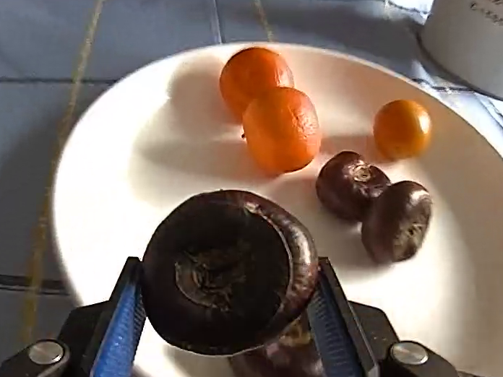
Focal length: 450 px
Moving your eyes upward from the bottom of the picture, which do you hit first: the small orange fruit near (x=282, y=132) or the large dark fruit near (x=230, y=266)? the large dark fruit
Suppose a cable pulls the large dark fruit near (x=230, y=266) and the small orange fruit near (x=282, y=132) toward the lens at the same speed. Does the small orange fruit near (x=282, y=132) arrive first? no
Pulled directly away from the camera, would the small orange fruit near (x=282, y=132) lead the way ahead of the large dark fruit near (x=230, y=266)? yes
